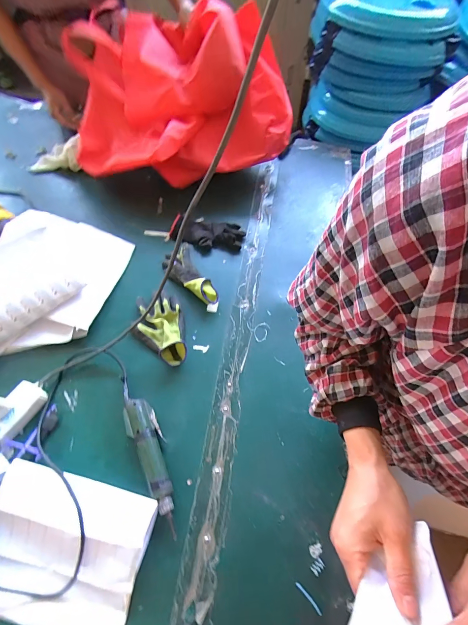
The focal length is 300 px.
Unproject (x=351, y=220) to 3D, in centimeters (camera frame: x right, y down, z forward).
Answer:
(7.9, -6.0, 19.8)

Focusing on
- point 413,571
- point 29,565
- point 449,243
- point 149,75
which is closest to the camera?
point 449,243

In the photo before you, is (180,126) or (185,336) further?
(180,126)

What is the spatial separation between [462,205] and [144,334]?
2.049ft

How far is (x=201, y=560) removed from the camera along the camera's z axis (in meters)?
0.483

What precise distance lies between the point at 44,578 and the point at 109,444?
216 mm

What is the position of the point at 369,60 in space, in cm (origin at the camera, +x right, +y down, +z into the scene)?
(47.6, -86.6, 107.1)

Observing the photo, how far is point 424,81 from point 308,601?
158.3 centimetres

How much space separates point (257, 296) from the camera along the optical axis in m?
0.750

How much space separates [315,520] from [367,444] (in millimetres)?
328

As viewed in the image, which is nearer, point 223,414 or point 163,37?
point 223,414

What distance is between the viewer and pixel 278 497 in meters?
0.525

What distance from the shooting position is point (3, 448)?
0.564 meters

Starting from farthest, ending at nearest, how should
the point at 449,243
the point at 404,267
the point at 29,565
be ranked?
the point at 29,565, the point at 404,267, the point at 449,243

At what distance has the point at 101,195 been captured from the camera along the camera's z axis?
96.3cm

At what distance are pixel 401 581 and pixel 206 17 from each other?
1.120 metres

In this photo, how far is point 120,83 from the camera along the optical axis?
0.798 meters

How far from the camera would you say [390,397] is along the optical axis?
37.8 cm

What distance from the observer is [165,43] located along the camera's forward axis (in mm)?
858

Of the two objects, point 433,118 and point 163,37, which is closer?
point 433,118

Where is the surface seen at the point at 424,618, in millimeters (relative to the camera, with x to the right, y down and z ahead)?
(152, 244, 209)

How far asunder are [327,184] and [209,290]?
568 mm

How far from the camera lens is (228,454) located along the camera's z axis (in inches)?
22.21
